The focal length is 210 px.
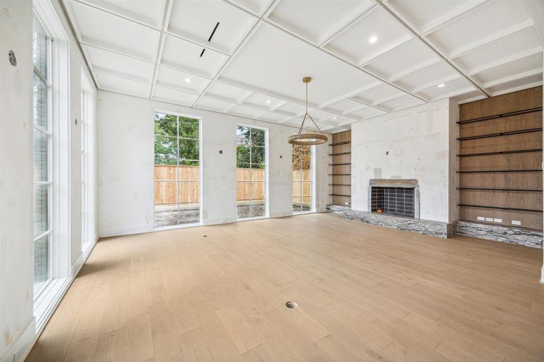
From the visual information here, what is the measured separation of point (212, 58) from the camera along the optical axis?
347 centimetres

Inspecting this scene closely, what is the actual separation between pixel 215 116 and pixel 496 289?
6504 mm

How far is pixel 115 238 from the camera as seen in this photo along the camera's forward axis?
4.59m

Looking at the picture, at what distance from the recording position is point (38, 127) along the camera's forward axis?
2184mm

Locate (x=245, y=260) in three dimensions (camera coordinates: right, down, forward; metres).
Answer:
(-0.43, 1.30, 3.40)

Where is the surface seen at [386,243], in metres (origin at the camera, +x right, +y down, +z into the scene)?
(2.37, 1.30, 4.32)

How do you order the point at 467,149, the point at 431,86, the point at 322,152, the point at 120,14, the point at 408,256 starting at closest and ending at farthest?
the point at 120,14 < the point at 408,256 < the point at 431,86 < the point at 467,149 < the point at 322,152

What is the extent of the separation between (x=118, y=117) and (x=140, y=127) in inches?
18.3

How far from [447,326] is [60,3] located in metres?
5.18

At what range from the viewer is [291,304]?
2160 mm

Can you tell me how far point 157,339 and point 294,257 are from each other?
2264mm

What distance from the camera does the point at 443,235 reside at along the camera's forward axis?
15.8 feet

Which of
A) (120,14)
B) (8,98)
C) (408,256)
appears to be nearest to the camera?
(8,98)

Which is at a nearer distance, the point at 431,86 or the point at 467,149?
the point at 431,86

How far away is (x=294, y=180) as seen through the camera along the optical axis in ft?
27.1

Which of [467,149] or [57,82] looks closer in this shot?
[57,82]

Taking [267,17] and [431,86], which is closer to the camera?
[267,17]

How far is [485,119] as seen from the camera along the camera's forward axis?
15.9ft

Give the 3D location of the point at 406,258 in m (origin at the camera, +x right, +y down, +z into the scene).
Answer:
(2.24, 1.30, 3.47)

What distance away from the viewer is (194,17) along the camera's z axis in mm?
2605

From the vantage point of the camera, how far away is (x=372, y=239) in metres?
4.58

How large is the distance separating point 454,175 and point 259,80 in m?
5.18

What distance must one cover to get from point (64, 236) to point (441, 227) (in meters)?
6.95
